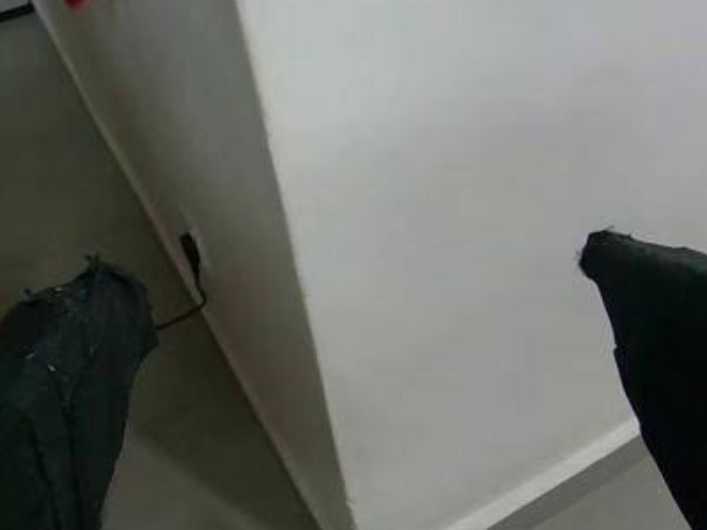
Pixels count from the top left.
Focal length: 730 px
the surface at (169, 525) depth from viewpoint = 92.0 cm
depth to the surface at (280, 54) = 37.6 cm
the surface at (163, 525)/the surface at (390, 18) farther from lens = The surface at (163, 525)
